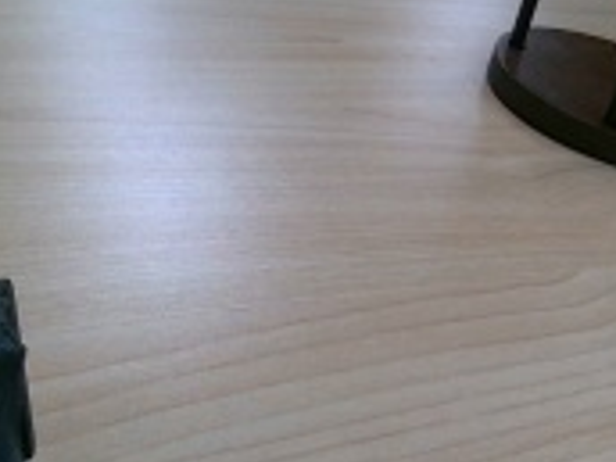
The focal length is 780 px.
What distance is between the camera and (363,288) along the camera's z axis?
199 mm

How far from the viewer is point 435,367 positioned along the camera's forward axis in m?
0.180

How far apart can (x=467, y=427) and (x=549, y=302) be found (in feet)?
0.194

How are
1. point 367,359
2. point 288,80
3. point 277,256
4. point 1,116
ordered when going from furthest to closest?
1. point 288,80
2. point 1,116
3. point 277,256
4. point 367,359

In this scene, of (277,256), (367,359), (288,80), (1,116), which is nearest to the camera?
(367,359)

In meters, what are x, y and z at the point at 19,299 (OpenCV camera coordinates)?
(-0.063, 0.015, 0.172)

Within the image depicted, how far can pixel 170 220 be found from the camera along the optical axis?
8.11 inches

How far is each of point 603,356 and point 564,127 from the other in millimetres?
121

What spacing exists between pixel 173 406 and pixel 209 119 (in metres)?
0.121

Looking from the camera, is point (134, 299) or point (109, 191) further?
point (109, 191)

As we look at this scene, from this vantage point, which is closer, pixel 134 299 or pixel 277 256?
pixel 134 299

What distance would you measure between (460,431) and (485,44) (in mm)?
244

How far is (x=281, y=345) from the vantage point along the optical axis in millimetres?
176

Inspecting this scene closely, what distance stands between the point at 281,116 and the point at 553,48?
14.3 centimetres

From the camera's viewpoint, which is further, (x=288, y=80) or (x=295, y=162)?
(x=288, y=80)

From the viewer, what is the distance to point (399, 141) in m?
0.269

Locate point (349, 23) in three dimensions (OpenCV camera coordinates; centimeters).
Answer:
(1.8, -9.0, 34.8)

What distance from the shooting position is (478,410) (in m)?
0.171

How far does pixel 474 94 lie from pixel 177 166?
0.140m

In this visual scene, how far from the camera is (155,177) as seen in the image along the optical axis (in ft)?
0.725

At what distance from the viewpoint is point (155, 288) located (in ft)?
0.601

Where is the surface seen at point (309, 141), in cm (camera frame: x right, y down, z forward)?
(0.1, -2.8, 25.6)

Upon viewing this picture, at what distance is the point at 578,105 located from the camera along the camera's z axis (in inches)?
11.68
